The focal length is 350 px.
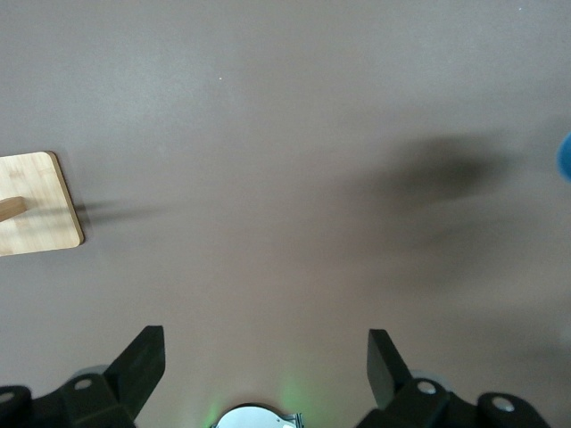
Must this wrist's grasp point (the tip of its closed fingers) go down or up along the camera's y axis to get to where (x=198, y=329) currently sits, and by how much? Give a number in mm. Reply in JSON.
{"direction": "down", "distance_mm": 146}

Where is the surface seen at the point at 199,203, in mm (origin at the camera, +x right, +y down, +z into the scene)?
(-144, -23, 562)

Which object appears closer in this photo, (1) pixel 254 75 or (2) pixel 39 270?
(1) pixel 254 75

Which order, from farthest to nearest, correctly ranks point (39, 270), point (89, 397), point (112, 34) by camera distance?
point (39, 270) → point (112, 34) → point (89, 397)

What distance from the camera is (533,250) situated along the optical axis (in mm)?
594

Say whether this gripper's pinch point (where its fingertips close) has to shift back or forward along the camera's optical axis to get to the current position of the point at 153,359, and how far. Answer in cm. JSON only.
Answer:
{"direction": "back", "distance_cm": 2.2}

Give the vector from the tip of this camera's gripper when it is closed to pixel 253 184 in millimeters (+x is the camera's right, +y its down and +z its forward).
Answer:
(-45, -116, 388)

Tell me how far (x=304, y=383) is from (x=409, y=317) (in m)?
0.24

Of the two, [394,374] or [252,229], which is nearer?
[394,374]

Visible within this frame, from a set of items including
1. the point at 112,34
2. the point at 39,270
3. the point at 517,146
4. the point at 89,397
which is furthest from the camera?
the point at 39,270

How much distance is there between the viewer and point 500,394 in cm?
10.3

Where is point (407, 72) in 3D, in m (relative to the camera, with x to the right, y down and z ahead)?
(0.173, -0.211, 0.499)

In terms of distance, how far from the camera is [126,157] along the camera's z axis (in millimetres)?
536

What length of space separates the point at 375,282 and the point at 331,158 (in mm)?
236

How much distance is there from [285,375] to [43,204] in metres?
0.53

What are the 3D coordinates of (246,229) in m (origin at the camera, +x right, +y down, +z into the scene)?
(-0.069, 0.020, 0.578)

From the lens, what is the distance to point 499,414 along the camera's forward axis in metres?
0.09

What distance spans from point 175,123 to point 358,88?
0.28 metres

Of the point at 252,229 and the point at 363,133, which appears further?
the point at 252,229

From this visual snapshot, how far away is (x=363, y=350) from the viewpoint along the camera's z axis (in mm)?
661

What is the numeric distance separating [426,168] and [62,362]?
759mm

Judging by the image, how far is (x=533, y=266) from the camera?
0.60 meters

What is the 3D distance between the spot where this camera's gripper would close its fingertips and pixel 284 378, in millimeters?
577

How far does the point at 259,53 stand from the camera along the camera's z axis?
490 millimetres

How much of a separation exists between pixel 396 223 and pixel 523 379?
0.44 m

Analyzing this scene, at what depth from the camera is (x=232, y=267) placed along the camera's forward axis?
1.971 ft

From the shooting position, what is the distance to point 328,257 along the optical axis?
0.59 m
